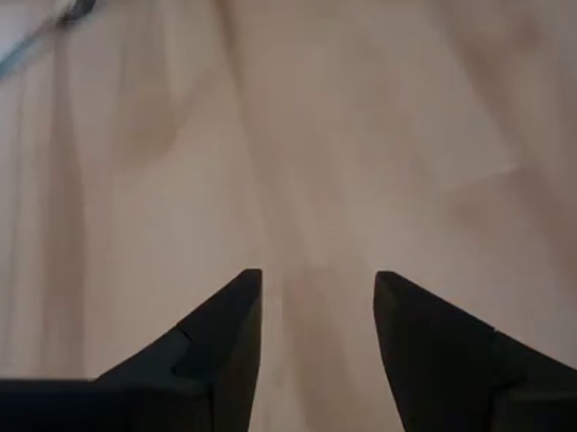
(1) Distance from camera to pixel <354, 422> minus distance to pixel <476, 401>: what is it, in inches? A rough figure will do.
Solution: Close to 5 inches.
